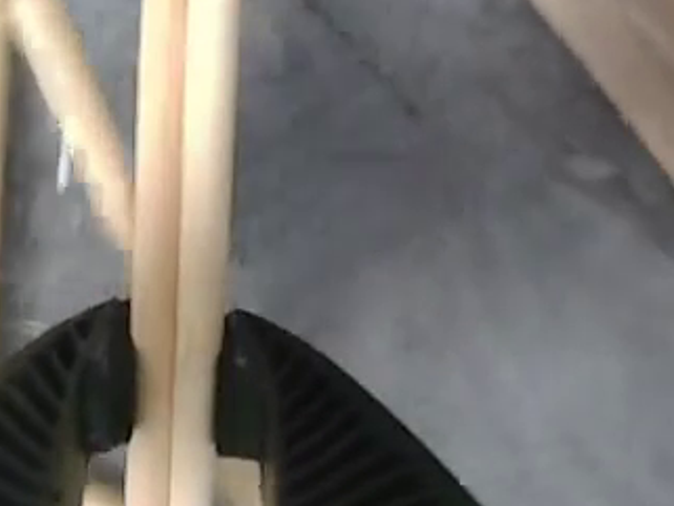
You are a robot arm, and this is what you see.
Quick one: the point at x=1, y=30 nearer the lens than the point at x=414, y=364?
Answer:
yes
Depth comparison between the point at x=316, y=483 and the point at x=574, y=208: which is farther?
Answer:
the point at x=574, y=208
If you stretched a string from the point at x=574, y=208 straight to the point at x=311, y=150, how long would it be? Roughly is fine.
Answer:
around 4 centimeters
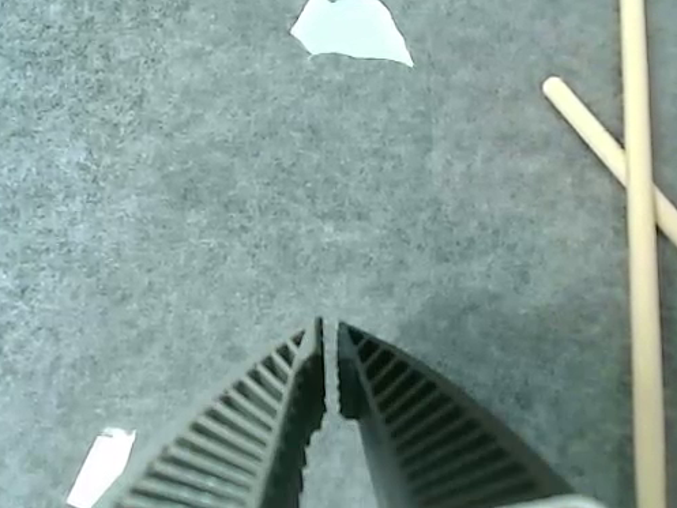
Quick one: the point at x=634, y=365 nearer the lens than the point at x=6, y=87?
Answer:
yes
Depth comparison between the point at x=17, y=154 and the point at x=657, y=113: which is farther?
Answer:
the point at x=17, y=154
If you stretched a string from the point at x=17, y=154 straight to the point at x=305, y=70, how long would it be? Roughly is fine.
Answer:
around 9 centimeters
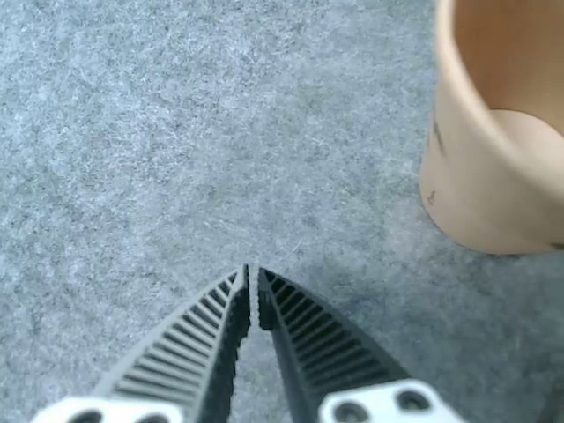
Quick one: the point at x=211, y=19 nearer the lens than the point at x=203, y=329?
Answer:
no
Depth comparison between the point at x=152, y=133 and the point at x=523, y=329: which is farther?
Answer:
the point at x=152, y=133
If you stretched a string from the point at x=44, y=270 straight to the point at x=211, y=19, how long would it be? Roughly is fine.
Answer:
around 11 centimeters
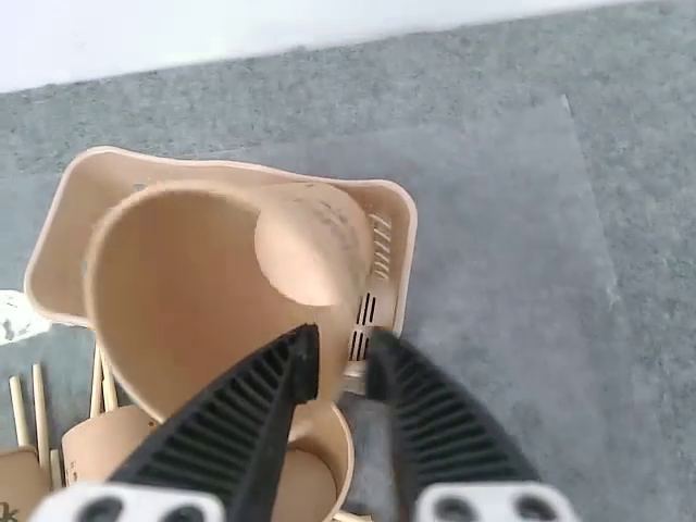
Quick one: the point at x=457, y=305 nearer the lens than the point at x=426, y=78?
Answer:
yes
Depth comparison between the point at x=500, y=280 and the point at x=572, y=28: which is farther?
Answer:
the point at x=572, y=28
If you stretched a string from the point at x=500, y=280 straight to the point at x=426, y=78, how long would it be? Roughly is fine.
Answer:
around 18 centimeters
